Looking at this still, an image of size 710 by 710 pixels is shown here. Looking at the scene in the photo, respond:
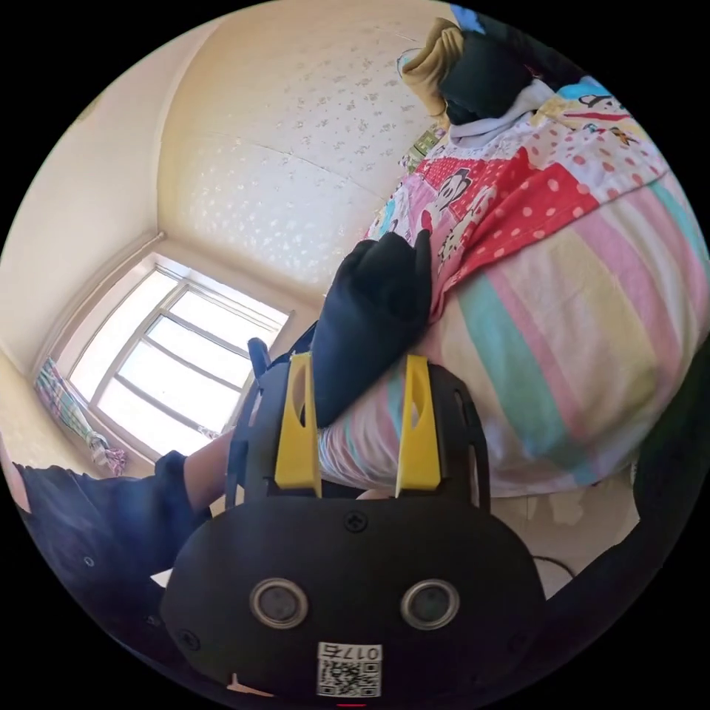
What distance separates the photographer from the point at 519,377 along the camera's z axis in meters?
0.09

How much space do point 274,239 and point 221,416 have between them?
5.458ft

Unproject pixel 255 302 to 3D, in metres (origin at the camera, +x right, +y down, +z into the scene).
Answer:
(-1.044, -0.614, 1.966)

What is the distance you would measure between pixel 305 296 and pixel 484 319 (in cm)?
225.3

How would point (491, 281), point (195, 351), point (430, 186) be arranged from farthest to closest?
point (195, 351), point (430, 186), point (491, 281)

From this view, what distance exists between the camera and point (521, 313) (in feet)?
0.30

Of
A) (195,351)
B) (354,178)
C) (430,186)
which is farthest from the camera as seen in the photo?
(195,351)

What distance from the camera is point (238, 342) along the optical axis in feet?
6.19

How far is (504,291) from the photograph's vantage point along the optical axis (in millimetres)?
101

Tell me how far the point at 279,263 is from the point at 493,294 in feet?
7.17

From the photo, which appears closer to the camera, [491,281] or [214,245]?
[491,281]

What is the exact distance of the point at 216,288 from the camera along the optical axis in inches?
74.48

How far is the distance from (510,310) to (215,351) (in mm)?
2168

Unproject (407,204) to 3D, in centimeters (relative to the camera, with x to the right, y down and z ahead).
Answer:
(18.7, -56.9, 61.0)

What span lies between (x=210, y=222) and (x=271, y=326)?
4.425 ft

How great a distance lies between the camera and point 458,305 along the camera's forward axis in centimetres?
13.5

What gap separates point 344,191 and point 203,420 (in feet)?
7.06

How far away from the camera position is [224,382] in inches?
63.82

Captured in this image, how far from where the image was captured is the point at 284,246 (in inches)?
68.09

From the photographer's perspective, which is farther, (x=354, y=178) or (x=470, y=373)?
(x=354, y=178)

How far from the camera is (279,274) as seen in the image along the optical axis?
198.4 centimetres

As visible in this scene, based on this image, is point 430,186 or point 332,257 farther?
point 332,257

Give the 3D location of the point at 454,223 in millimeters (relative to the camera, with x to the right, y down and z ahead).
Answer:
(116, -162, 195)
